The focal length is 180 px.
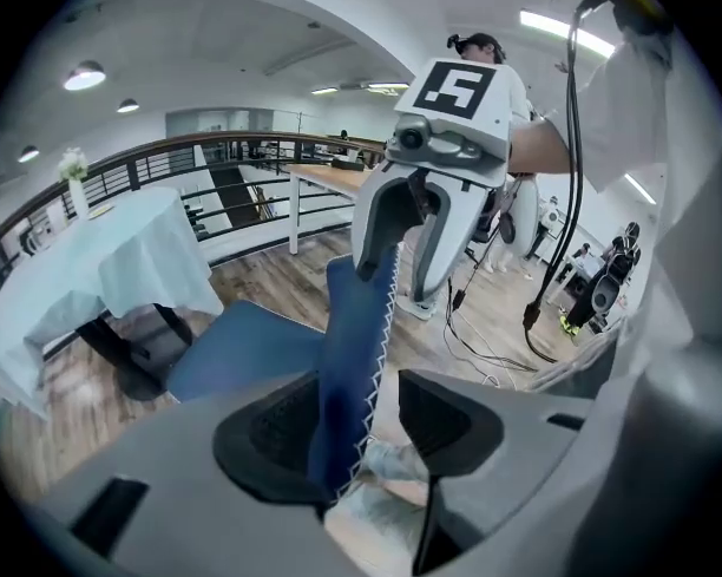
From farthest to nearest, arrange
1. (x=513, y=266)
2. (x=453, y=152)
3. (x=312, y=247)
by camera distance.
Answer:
(x=513, y=266), (x=312, y=247), (x=453, y=152)

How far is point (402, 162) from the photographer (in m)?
0.133

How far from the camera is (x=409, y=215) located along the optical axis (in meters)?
0.181

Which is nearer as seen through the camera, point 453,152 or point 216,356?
point 453,152

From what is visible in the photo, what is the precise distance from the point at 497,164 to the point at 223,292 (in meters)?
1.453

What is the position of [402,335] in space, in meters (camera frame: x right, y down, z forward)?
(0.286, 0.323, 1.174)

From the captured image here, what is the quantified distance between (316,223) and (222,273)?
1.141 meters

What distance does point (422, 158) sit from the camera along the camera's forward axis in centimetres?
12.2

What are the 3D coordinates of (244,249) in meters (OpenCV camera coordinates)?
(-1.015, -0.341, 1.372)

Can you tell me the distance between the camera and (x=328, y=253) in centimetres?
169.6

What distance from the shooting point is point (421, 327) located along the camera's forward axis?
4.135 ft

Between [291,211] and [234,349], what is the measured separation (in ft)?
3.929

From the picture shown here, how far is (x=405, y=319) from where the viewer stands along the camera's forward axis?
1292 mm

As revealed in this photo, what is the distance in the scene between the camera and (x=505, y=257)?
2.279m

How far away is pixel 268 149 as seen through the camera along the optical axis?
387.5 centimetres

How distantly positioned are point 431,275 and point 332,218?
220.8 cm

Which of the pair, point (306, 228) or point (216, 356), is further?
point (306, 228)

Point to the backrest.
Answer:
[352, 343]
